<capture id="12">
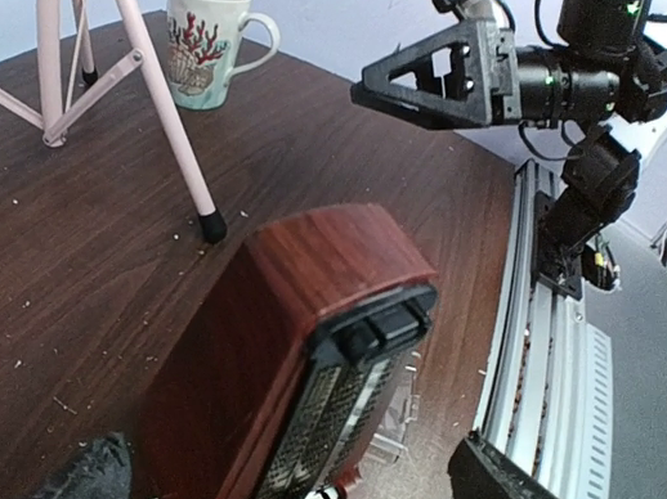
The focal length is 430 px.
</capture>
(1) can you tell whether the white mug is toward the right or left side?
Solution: Left.
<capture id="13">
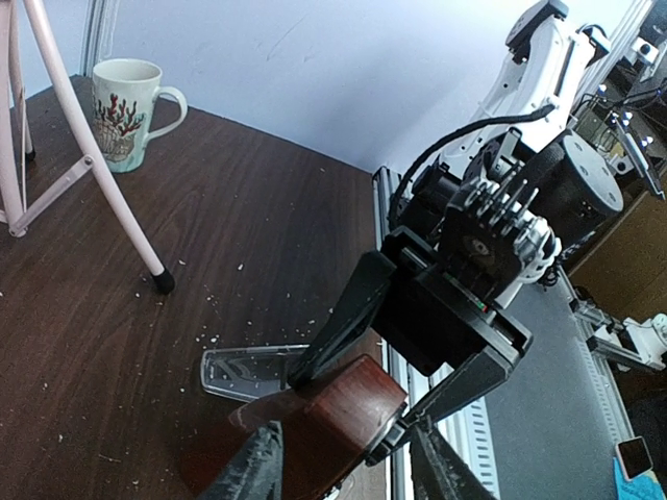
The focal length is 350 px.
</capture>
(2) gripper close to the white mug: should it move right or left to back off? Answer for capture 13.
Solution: Right.
